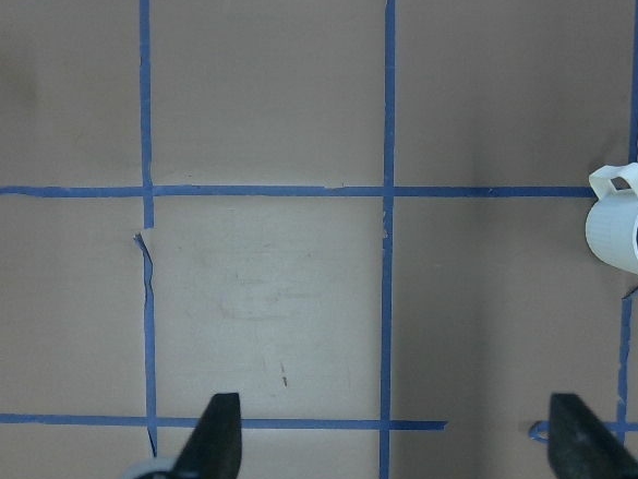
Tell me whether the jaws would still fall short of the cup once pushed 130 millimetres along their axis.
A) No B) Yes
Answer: B
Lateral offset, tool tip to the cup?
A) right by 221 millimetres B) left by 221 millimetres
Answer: A
